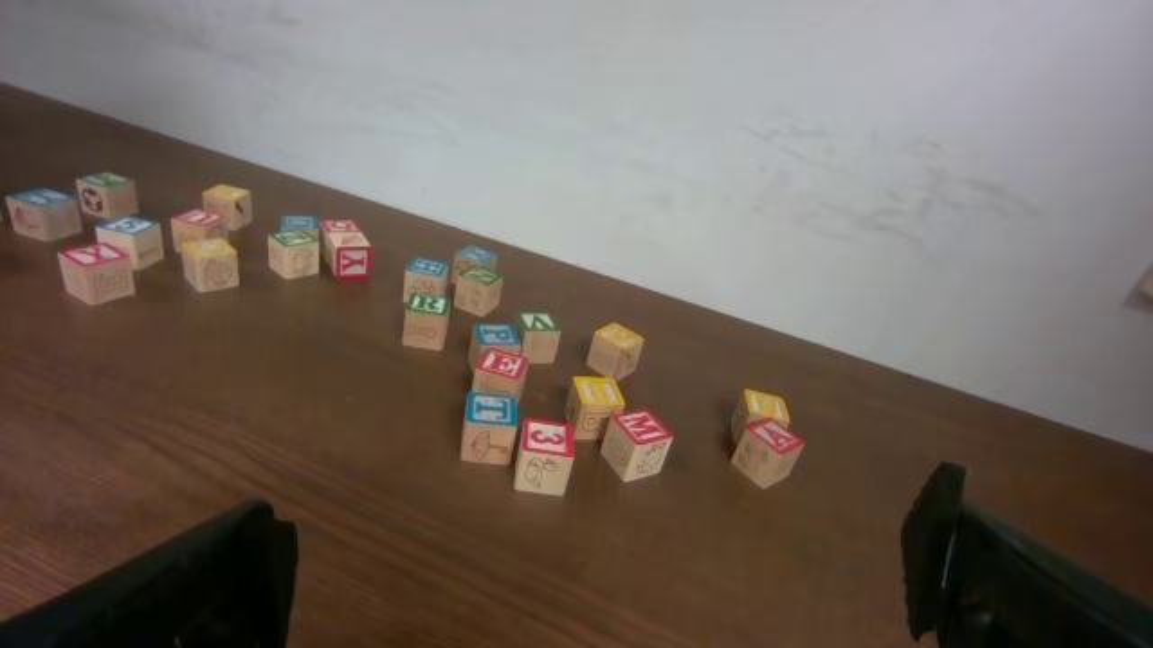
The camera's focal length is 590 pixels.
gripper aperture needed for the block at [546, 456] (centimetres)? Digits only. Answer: 2.9
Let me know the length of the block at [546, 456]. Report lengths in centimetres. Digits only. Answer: 4.1
